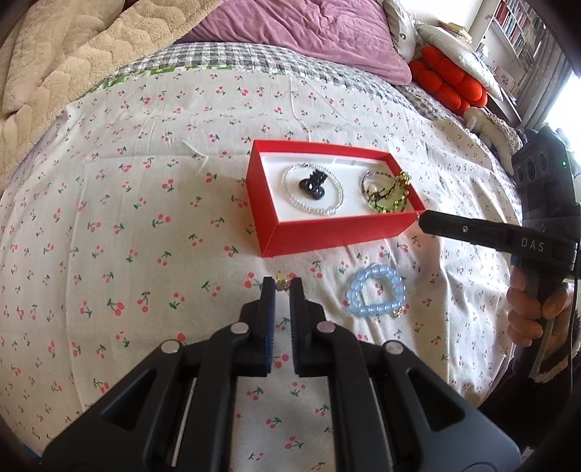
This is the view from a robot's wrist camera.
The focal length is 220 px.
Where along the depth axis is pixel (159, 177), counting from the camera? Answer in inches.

8.2 in

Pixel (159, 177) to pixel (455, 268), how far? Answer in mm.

404 mm

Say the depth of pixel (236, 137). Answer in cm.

25.7 cm

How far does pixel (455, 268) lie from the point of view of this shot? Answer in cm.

25.4 cm

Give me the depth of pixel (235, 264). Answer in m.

0.178 m

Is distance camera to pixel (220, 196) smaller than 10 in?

Yes

